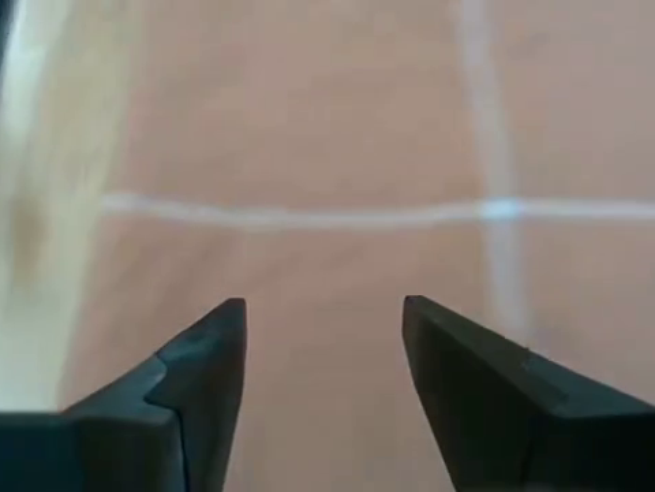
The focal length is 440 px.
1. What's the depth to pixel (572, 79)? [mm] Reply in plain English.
The z-distance from the camera to pixel (572, 79) is 203 millimeters.
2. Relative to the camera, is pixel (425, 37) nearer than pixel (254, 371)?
No.
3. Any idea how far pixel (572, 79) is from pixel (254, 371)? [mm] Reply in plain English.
Pixel (572, 79) and pixel (254, 371) are 184 millimeters apart.
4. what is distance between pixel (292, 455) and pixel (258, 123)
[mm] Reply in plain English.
The 3D distance between pixel (292, 455) and pixel (258, 123) comes to 140 millimeters.
